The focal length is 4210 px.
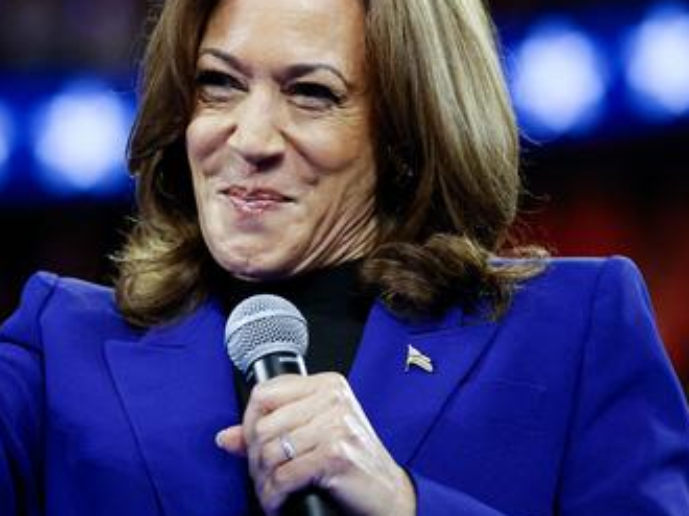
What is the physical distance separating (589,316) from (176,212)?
559mm

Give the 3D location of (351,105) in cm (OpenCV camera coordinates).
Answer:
(1, -14, 377)

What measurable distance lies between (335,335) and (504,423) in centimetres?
33

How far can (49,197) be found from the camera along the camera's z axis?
16.9m

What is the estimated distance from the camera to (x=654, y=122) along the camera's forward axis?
1593cm

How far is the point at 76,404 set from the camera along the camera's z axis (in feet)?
11.9

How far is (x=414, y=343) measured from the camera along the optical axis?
3.60 meters

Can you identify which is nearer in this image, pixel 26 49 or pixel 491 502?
pixel 491 502

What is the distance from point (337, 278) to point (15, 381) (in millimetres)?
339

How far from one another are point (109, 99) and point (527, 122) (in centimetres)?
183

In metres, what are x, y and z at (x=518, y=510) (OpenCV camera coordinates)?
(0.14, 0.21, 3.49)

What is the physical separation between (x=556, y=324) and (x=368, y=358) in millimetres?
173

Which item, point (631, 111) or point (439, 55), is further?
point (631, 111)

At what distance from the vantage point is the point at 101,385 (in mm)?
3655

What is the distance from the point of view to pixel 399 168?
3.89m

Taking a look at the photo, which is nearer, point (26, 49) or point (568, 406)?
point (568, 406)

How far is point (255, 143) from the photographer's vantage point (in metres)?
3.65

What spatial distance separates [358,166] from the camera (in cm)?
380

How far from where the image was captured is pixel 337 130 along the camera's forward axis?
147 inches

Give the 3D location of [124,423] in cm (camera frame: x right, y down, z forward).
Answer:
(-19, 14, 357)

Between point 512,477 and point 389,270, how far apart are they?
34cm
